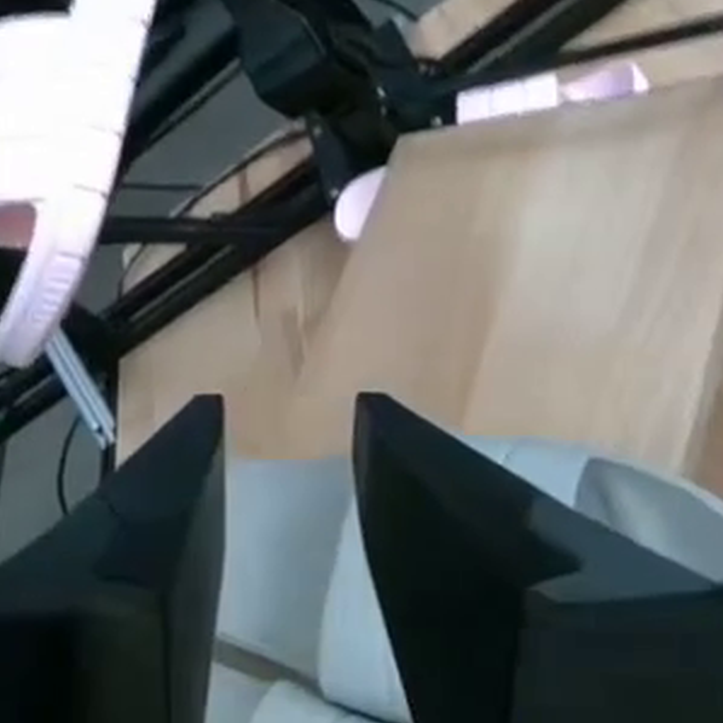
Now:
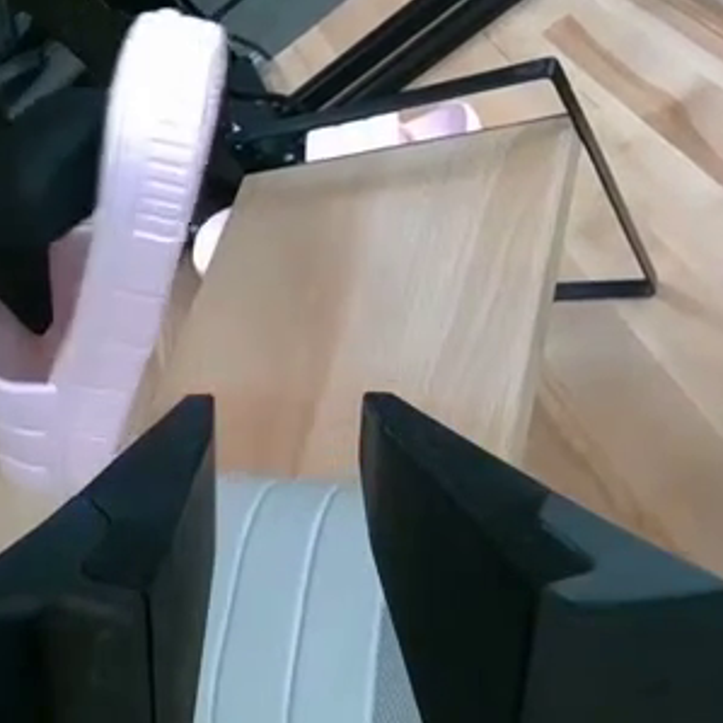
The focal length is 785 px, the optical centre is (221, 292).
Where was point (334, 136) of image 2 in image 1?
[486, 99]
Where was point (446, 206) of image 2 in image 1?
[621, 167]
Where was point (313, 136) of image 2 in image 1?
[463, 98]
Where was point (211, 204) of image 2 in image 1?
[354, 168]
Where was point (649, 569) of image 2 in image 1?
on the gripper
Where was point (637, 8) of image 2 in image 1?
out of view
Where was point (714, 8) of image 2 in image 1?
out of view
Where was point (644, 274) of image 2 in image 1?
out of view
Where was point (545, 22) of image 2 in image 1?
out of view
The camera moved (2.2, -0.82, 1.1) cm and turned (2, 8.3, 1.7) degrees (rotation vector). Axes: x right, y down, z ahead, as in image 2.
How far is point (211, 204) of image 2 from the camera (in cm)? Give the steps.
Match in image 1: (354, 168)
Lens distortion: small
Corrected for the turn = (354, 168) rotated by (-2, -8.3, -1.7) degrees = (235, 195)
Disparity in x = 235 − 211 = 24 px
Pixels from centre = 235 − 221 = 14 px
Depth = (focal length × move right − pixels from centre × move ahead) / disparity = (785 × 2.2 − 14 × 1.1) / 24 = (1727 − 15.4) / 24 = 1711.6 / 24 = 71.3 cm
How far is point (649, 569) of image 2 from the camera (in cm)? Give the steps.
Match in image 1: it moves with the camera, so can't triangulate
Estimated depth ≈ 6.0 cm
